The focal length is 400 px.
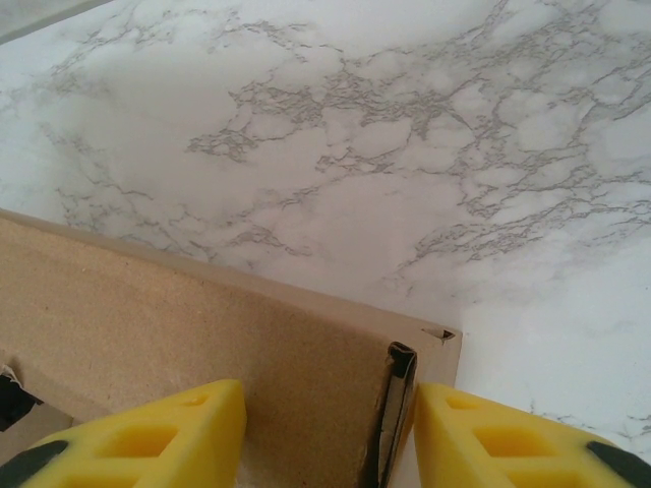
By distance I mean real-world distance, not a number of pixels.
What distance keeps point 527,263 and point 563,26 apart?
0.452 ft

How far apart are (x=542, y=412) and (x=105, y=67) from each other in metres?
0.442

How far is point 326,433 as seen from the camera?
0.086 m

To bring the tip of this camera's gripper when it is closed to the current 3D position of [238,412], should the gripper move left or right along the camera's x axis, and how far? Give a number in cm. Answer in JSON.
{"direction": "left", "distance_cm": 2.0}

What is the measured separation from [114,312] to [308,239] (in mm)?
156

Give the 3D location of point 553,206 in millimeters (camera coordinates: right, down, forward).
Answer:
(123, -22, 214)

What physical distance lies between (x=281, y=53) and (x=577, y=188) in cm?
22.0

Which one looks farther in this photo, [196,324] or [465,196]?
[465,196]

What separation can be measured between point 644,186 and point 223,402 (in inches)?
8.93

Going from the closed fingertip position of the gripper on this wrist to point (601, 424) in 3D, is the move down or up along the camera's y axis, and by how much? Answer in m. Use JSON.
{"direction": "down", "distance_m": 0.050}

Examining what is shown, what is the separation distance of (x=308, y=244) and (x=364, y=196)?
4.8 cm

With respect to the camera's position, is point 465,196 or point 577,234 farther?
point 465,196

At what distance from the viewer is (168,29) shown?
0.349 metres

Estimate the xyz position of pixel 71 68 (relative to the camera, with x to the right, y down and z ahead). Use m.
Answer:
(-0.252, -0.178, 0.393)

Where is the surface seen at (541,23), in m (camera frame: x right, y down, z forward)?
(0.126, -0.130, 0.231)

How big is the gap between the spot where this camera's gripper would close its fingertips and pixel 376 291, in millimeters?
155

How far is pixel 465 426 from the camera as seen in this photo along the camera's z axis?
6.9 centimetres

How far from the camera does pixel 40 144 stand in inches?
15.51

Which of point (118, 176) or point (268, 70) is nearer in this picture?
point (268, 70)

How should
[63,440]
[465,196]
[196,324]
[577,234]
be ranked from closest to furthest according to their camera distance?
1. [63,440]
2. [196,324]
3. [577,234]
4. [465,196]

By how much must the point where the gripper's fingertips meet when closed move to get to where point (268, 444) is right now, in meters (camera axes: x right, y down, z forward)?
(-0.014, 0.010, 0.000)

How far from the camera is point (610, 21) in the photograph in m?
0.217

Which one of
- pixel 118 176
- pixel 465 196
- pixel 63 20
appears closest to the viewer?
pixel 465 196

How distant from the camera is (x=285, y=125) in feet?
0.943

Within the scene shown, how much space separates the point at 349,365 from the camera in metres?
0.085

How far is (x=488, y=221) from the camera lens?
22.6 centimetres

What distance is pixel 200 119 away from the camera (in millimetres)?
319
